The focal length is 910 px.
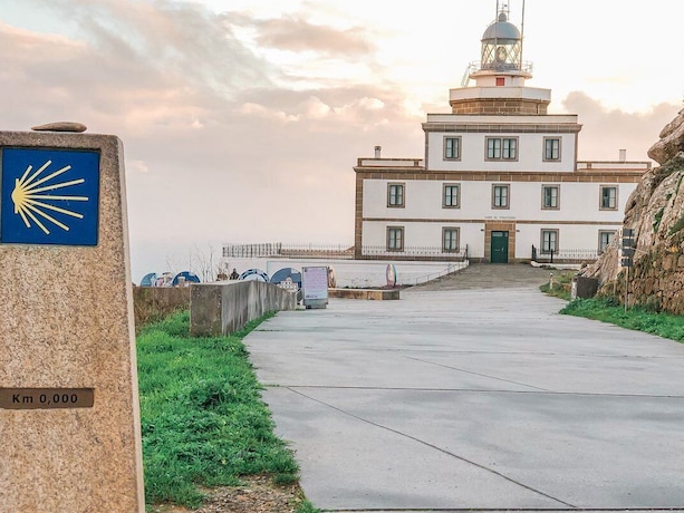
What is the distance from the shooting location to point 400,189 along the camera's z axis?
59309mm

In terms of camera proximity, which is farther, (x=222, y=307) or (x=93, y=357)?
(x=222, y=307)

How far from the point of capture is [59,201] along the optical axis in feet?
10.4

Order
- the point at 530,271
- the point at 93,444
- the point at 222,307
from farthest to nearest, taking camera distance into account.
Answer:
the point at 530,271 → the point at 222,307 → the point at 93,444

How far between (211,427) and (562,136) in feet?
185

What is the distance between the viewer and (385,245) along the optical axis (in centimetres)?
5899

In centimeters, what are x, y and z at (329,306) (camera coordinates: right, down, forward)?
(-41, 165, 3026)

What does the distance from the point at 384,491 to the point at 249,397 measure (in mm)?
2605

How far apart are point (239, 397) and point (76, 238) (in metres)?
4.04

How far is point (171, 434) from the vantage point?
220 inches

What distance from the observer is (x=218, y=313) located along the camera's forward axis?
12029 millimetres

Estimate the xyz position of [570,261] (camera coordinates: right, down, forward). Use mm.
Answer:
(14606, 324, 58525)

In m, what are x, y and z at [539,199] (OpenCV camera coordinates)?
(12.80, -3.72, 59.41)

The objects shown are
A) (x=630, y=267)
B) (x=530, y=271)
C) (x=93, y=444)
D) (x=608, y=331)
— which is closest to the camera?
(x=93, y=444)

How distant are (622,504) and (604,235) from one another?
5657 centimetres

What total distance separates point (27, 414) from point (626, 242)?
63.2 feet

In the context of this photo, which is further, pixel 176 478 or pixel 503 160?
pixel 503 160

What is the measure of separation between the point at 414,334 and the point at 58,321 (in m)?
12.6

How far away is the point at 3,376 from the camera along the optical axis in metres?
3.06

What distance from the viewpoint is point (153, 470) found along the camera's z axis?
484 centimetres

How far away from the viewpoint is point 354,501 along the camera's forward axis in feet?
14.9

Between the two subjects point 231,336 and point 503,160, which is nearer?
point 231,336

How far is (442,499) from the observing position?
4.62 meters
